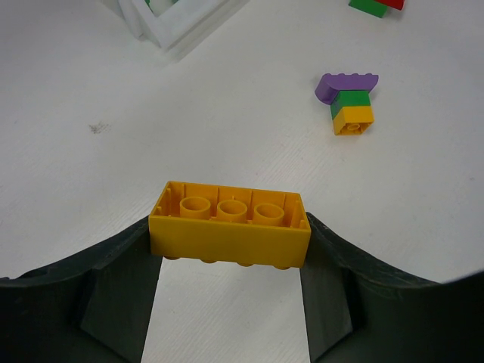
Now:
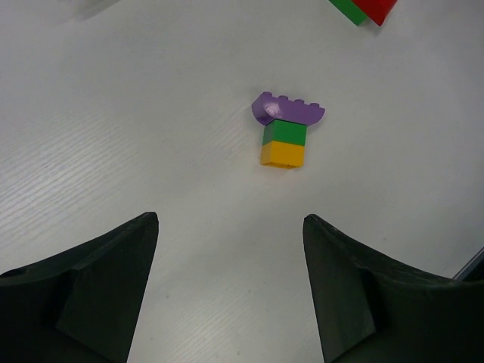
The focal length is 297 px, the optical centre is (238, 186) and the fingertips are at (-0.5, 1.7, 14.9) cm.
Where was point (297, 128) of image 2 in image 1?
[360, 93]
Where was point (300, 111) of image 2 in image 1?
[358, 81]
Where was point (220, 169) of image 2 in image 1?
[303, 145]
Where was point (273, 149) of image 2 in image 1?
[345, 113]
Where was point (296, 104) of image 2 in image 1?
[354, 77]
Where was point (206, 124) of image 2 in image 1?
[282, 113]
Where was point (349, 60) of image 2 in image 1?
[383, 42]
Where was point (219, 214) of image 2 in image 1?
[312, 181]
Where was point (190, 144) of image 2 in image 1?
[274, 130]
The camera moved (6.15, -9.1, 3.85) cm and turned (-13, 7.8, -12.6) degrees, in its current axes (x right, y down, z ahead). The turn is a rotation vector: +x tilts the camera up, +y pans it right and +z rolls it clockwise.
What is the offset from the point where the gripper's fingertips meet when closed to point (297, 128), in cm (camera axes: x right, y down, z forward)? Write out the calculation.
Same point in image 1: (360, 93)
Lens distortion: small
Without the rotation = (360, 93) rotated by (13, -7.8, 12.6) degrees = (349, 47)
Disparity in y = 47 - 128 = -81 px
Pixels from centre = 47 - 186 = -139 px
Depth = (focal length * move down - pixels from centre * move ahead) / disparity = (297 * (-9.1) - (-139) * 3.85) / (-81) = (-2702.7 - (-535.15)) / (-81) = -2167.55 / (-81) = 26.8 cm
Right of the camera = (x - centre x) * depth / focal length = (297 - 238) * 26.8 / 297 = 5.3 cm
Down from the camera = (y - centre y) * depth / focal length = (128 - 186) * 26.8 / 297 = -5.2 cm
From the fingertips = (right, down, depth) - fingertips = (5.3, -5.2, 26.8) - (-0.5, 1.7, 14.9) = (5.8, -6.9, 11.9) cm
Between the fingers? no
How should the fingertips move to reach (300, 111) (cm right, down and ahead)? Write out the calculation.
Same point in image 1: (358, 81)
Lens distortion: small
Without the rotation = (358, 81) rotated by (13, -7.8, 12.6) degrees = (351, 33)
Disparity in y = 33 - 111 = -78 px
Pixels from centre = 33 - 186 = -153 px
Depth = (focal length * move down - pixels from centre * move ahead) / disparity = (297 * (-9.1) - (-153) * 3.85) / (-78) = (-2702.7 - (-589.05)) / (-78) = -2113.65 / (-78) = 27.1 cm
Right of the camera = (x - centre x) * depth / focal length = (300 - 238) * 27.1 / 297 = 5.7 cm
Down from the camera = (y - centre y) * depth / focal length = (111 - 186) * 27.1 / 297 = -6.8 cm
From the fingertips = (right, down, depth) - fingertips = (5.7, -6.8, 27.1) - (-0.5, 1.7, 14.9) = (6.2, -8.5, 12.2) cm
Between the fingers? no
